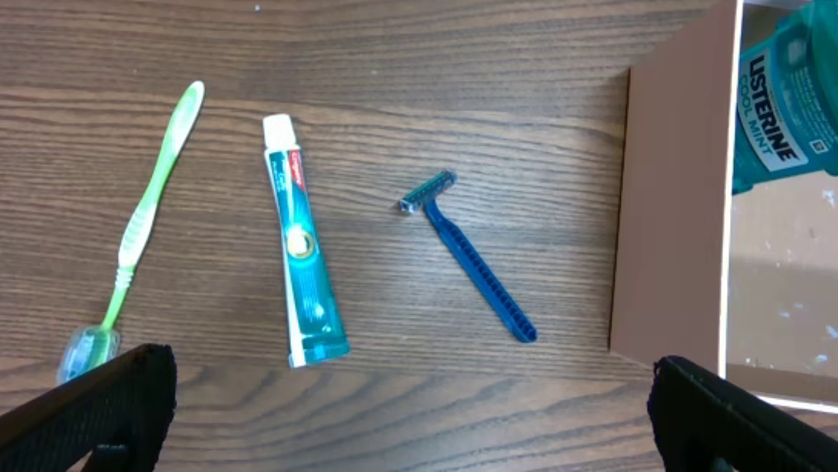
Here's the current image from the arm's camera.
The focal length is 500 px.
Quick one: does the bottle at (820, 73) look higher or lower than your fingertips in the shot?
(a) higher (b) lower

(a)

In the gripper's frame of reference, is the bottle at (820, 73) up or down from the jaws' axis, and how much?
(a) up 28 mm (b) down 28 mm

(a)

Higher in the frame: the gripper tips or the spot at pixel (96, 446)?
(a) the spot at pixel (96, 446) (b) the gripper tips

(b)

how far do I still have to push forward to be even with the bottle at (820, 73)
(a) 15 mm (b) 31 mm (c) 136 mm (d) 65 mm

(c)

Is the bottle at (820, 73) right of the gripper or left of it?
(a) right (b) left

(a)

